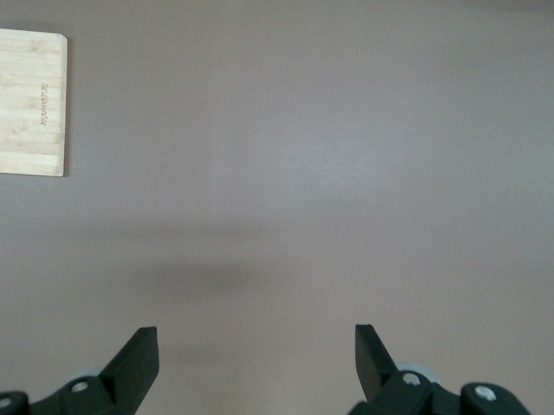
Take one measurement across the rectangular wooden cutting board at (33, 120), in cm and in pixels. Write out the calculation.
Actual size ≈ 23.9 cm
Edges: (33, 32), (33, 174)
Apparent size = 174 - 32 = 142 px
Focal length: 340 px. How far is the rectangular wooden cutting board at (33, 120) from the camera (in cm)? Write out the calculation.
Depth = focal length · actual size / apparent size = 340 · 23.9 / 142 = 57.2 cm
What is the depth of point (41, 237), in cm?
59.5
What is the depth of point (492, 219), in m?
0.60
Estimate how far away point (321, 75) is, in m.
0.59
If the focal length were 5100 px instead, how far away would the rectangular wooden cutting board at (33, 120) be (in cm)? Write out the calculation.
Depth = focal length · actual size / apparent size = 5100 · 23.9 / 142 = 858.4 cm
